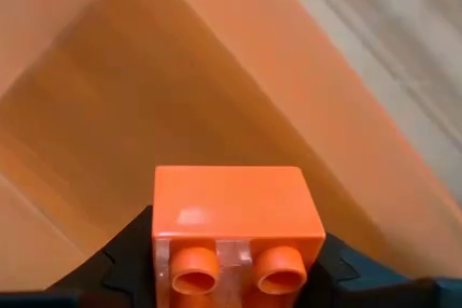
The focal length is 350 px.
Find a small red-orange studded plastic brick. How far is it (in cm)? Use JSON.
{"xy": [240, 234], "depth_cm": 6.5}
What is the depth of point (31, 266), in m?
0.164
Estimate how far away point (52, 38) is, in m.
0.139
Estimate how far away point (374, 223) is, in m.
0.151
